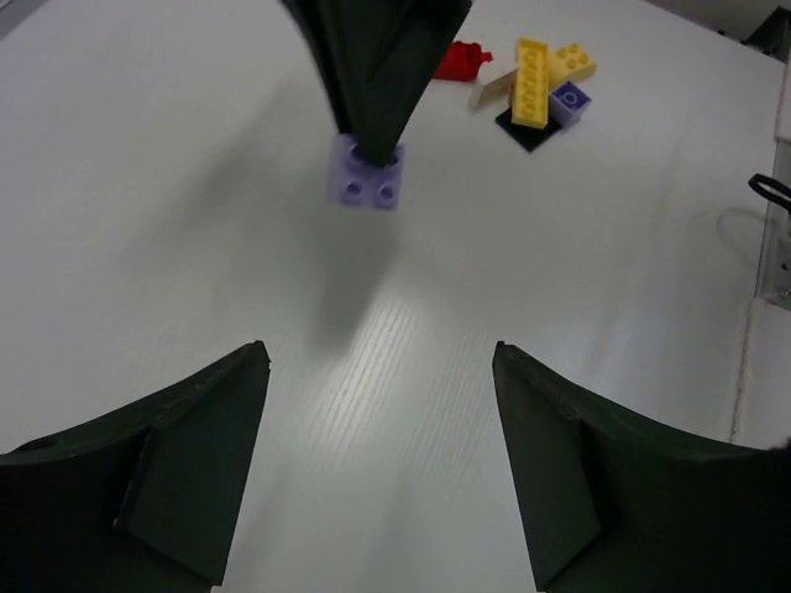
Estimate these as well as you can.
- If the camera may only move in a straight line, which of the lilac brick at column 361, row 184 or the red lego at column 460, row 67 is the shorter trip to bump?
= the lilac brick
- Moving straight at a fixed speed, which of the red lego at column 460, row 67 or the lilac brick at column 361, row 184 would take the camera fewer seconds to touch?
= the lilac brick
